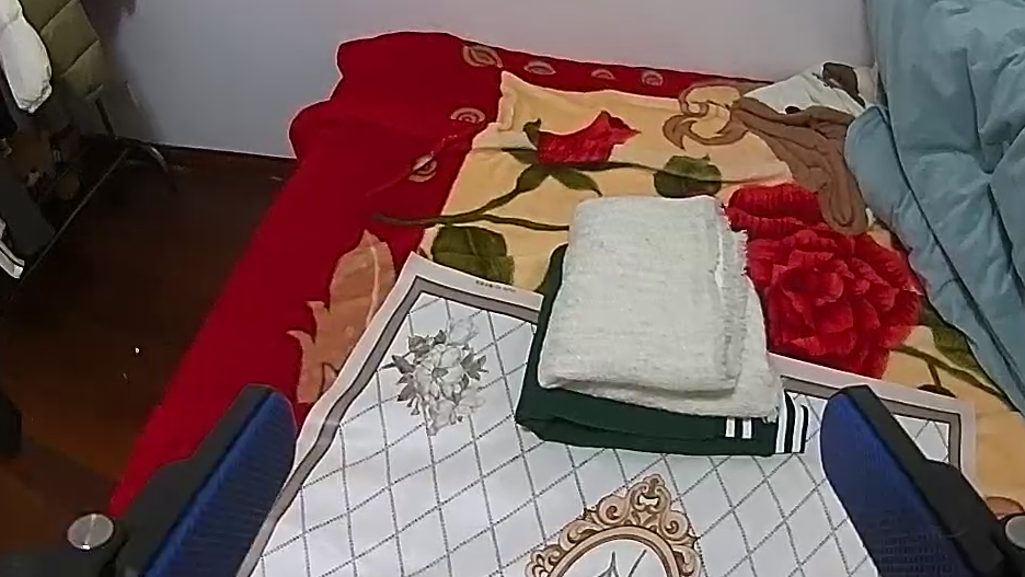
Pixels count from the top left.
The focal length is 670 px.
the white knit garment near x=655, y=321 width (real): 25.1 cm
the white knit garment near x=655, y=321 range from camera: 77.9 cm
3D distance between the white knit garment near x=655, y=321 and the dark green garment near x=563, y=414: 15.8 cm
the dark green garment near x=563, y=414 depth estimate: 71.1 cm
